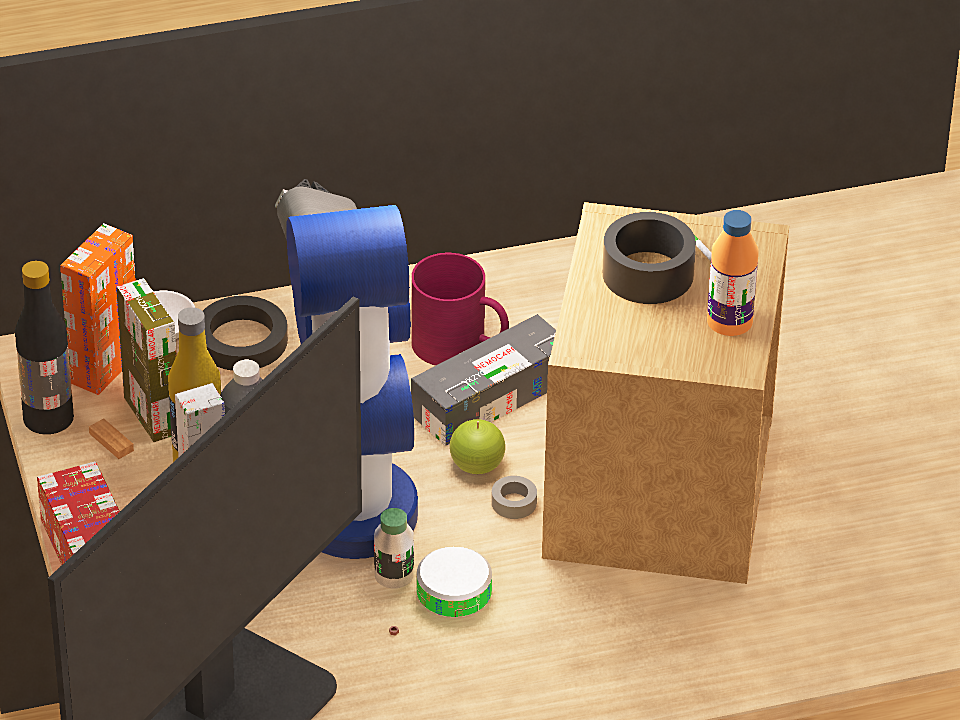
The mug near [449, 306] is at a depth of 4.42 m.
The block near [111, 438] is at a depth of 4.37 m.
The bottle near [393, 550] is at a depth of 4.16 m.
